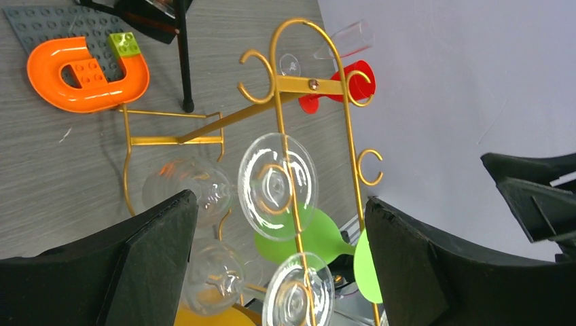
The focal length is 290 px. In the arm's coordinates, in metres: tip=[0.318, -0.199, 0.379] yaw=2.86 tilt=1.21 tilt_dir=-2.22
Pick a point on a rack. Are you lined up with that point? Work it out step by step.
Rack: pixel (291, 87)
Going straight down, the gripper lands at: (245, 202)
Offset right in the picture ≈ 0.041 m
Offset up in the picture ≈ 0.086 m
Picture right, in the arm's axes = (cos(yaw), sin(yaw)) = (cos(2.86), sin(2.86)) = (-0.961, 0.278)
Picture up, in the arm's axes = (-sin(yaw), cos(yaw)) = (-0.278, -0.961)
Move = offset right · picture right + offset up · picture up = 0.041 · (-0.961, 0.278) + 0.086 · (-0.278, -0.961) = (-0.063, -0.071) m
Target = tip + move = (0.318, -0.199) + (-0.063, -0.071) = (0.255, -0.270) m
Distance to move = √((-0.063)² + (-0.071)²) = 0.095 m
Lined up (within 0.02 m)? 0.095 ≥ 0.02, so no
